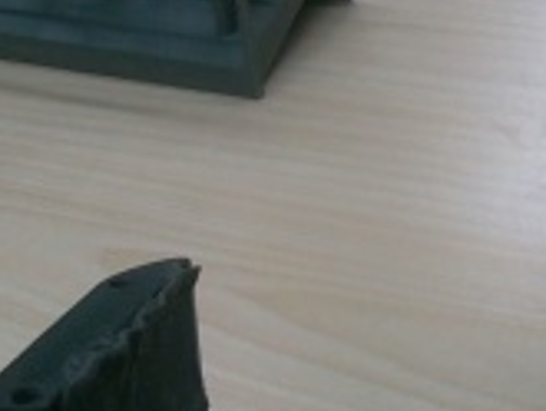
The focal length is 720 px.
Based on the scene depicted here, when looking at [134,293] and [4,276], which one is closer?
[134,293]

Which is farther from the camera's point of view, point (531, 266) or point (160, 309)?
point (531, 266)

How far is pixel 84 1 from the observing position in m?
0.329

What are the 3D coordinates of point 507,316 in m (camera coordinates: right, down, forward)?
(0.061, 0.029, 0.178)

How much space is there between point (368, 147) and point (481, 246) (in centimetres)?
6.3

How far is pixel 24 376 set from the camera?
0.068 metres

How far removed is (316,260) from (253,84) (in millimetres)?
97

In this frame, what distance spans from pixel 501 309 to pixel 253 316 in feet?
0.217

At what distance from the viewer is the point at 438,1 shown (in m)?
0.330

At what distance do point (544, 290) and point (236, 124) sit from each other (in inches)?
5.30

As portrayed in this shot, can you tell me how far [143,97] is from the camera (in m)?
0.300

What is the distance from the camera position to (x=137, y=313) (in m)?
0.080

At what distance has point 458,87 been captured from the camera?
270 mm

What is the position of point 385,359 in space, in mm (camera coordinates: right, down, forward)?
(28, 38, 176)

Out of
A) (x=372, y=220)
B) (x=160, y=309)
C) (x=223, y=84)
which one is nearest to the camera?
(x=160, y=309)

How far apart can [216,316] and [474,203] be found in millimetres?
84

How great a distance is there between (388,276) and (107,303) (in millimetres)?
125

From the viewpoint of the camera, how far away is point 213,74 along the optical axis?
28.8 cm

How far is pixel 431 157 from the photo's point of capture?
0.779 feet

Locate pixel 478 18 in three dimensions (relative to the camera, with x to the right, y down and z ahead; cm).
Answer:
(9.1, -8.3, 31.2)

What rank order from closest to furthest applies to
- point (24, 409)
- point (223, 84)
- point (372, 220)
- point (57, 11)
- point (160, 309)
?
point (24, 409) < point (160, 309) < point (372, 220) < point (223, 84) < point (57, 11)

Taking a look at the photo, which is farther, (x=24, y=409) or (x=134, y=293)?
(x=134, y=293)

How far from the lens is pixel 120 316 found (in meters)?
0.079
